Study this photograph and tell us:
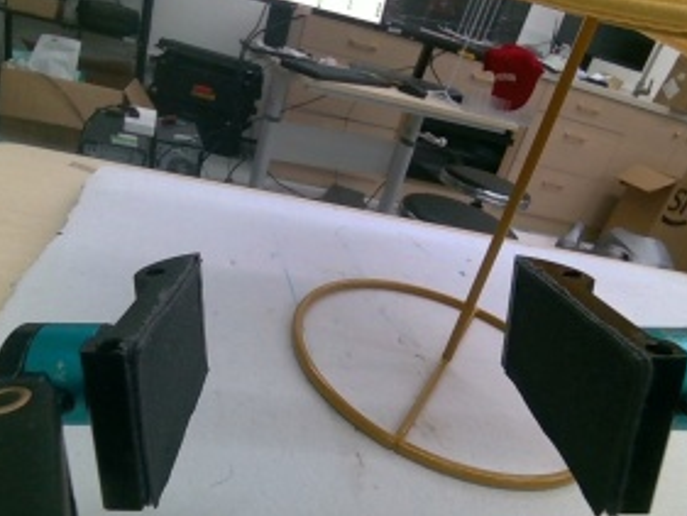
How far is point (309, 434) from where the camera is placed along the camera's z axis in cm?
20.7

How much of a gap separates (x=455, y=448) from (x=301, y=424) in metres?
0.066

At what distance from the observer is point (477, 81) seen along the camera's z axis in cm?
218.9

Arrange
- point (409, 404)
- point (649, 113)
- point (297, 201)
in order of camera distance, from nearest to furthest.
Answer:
point (409, 404) < point (297, 201) < point (649, 113)

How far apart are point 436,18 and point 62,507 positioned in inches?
82.74

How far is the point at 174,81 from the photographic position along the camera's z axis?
2.552 meters

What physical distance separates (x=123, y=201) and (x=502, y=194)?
1635 millimetres

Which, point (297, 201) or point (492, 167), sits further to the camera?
point (492, 167)

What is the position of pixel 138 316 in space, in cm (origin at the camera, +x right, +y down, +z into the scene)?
(-3.1, 0.9, 7.8)

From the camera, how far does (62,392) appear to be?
7.3cm

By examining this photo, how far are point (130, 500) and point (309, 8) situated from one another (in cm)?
183.1

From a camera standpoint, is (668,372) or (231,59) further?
(231,59)

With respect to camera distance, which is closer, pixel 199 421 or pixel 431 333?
pixel 199 421

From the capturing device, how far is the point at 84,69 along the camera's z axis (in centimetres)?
246.8

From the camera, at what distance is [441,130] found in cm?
293.7

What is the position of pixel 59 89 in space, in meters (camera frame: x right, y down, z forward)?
(-1.216, -0.724, 2.198)

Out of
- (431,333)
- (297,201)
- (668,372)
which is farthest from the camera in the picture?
(297,201)

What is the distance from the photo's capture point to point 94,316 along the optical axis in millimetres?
234

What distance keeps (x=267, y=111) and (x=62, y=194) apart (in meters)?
1.559

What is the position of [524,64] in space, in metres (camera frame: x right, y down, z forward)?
(0.566, -0.608, 1.724)

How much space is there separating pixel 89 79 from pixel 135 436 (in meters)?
2.750

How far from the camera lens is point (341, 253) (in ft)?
1.247

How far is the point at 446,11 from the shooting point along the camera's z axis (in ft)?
6.282
